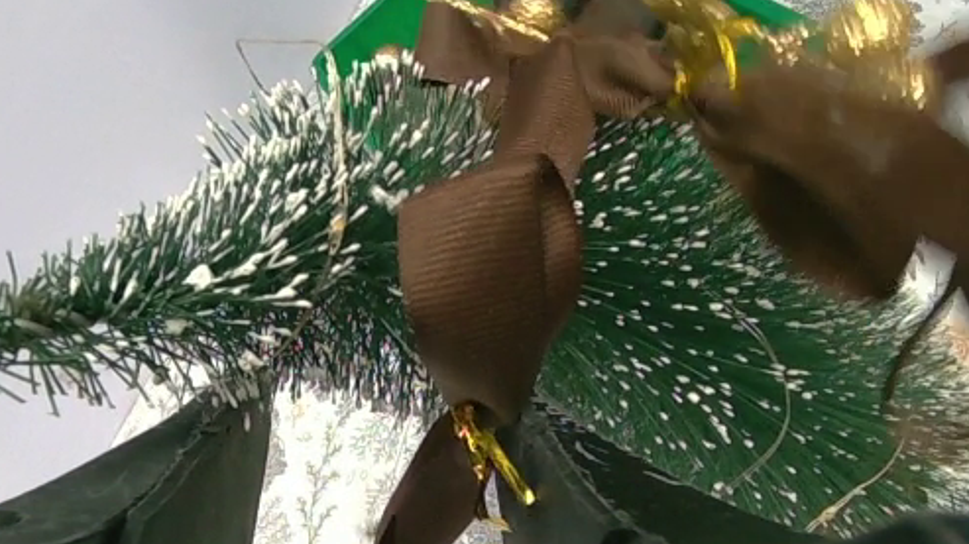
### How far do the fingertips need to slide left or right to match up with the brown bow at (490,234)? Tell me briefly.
Estimate: 1.6 cm to the right.

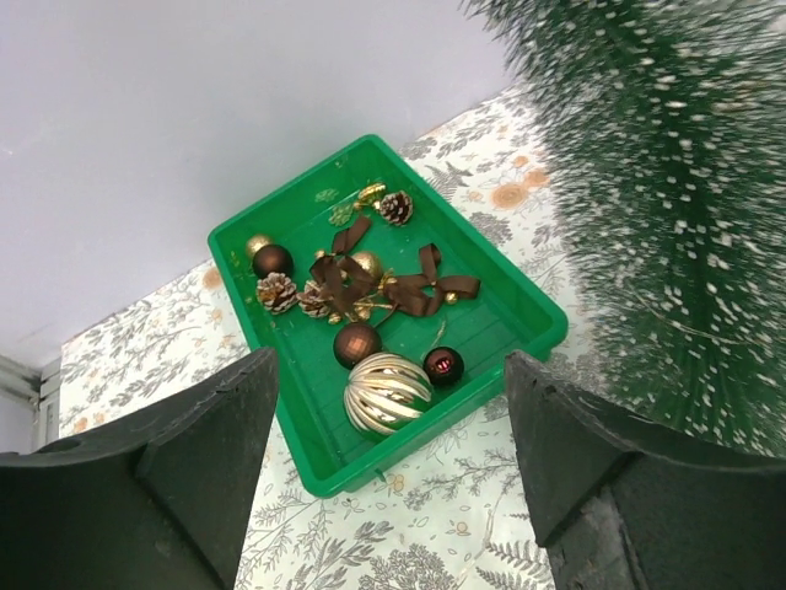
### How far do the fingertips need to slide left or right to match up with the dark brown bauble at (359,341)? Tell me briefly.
Estimate: 3.3 cm to the left.

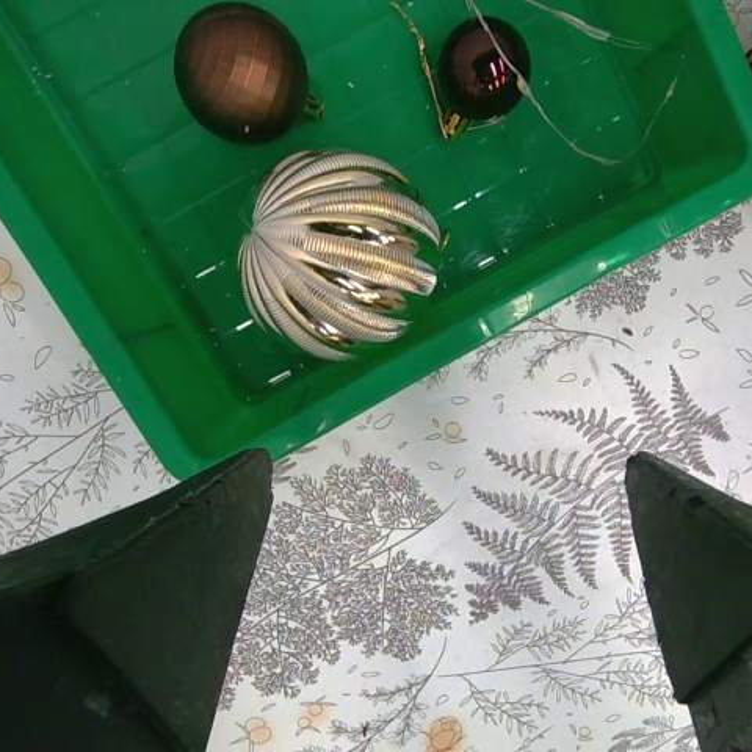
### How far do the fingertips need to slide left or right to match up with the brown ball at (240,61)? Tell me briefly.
Estimate: 7.3 cm to the left.

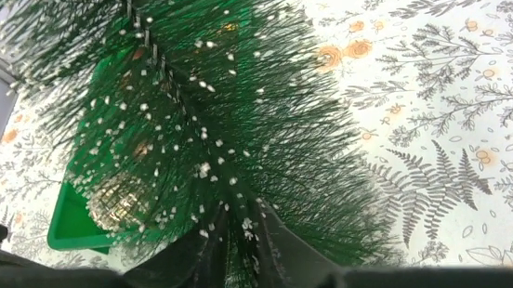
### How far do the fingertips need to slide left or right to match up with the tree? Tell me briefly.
Estimate: 1.2 cm to the left.

